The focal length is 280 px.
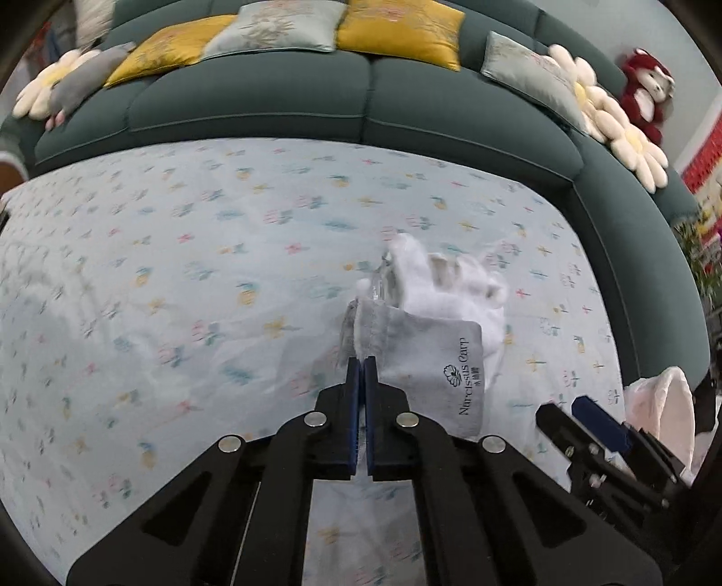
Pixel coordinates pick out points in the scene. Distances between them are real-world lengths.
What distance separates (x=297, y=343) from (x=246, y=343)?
33mm

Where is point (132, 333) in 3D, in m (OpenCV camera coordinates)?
(-0.167, 0.030, 0.150)

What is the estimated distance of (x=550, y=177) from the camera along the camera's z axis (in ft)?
2.14

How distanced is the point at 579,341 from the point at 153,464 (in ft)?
1.17

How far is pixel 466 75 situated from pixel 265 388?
0.94 m

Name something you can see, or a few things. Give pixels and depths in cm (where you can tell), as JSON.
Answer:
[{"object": "red plush toy", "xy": [645, 90]}, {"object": "small grey drawstring pouch", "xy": [429, 360], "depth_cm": 14.8}, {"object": "flowered tablecloth", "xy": [180, 270], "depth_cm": 18.0}, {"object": "dark green curved sofa", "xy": [361, 104], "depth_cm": 54.8}]

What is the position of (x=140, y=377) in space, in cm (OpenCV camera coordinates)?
(-15.1, 5.8, 13.7)

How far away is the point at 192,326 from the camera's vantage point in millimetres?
162

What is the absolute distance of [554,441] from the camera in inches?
4.29

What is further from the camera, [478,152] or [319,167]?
[478,152]

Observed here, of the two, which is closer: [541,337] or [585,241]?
[541,337]

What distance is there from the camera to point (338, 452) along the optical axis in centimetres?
6.8

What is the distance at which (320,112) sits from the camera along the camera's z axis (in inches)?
21.57

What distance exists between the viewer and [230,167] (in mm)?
239

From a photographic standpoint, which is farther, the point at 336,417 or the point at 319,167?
the point at 319,167

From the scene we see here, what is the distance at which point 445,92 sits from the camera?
555mm

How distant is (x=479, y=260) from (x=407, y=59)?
79.7cm

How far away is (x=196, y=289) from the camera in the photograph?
176 millimetres
